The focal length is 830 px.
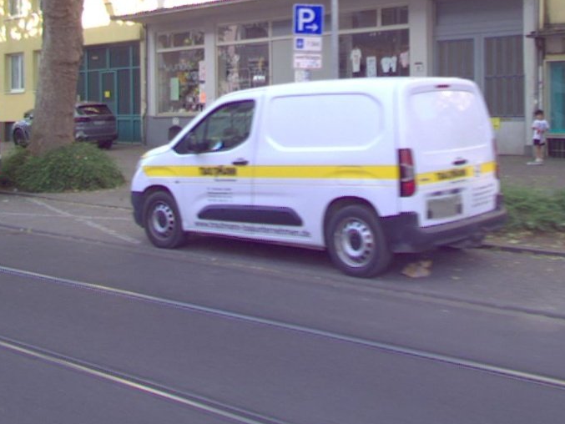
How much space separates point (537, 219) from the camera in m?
9.26

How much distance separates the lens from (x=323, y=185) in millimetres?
7741

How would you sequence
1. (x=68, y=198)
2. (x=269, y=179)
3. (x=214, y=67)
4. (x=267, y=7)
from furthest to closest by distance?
(x=214, y=67) > (x=267, y=7) > (x=68, y=198) > (x=269, y=179)

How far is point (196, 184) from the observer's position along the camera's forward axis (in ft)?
29.2

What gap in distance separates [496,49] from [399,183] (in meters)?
14.9

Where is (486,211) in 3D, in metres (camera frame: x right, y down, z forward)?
(1.95, -0.01, 8.01)

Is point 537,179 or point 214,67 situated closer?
point 537,179

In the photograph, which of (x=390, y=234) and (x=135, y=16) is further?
(x=135, y=16)

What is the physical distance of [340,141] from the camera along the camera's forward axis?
25.0 ft

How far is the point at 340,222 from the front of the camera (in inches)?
302

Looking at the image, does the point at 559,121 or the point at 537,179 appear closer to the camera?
the point at 537,179

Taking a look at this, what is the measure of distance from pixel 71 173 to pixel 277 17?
12.0 metres

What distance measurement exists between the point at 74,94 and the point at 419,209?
35.1 ft

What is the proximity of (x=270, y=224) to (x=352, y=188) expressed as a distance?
112 cm

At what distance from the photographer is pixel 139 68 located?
36927 millimetres

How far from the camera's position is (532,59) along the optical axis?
20.0m

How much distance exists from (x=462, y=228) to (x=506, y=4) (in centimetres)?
1463

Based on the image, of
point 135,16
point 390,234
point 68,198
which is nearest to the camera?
point 390,234

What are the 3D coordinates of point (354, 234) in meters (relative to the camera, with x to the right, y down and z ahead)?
(0.65, 0.19, 7.58)

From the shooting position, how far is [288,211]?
8.13 meters

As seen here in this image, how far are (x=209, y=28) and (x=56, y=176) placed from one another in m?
13.6

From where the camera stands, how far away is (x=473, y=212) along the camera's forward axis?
7815mm

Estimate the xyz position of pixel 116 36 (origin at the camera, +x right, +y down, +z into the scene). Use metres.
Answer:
(-6.43, -6.57, 31.67)
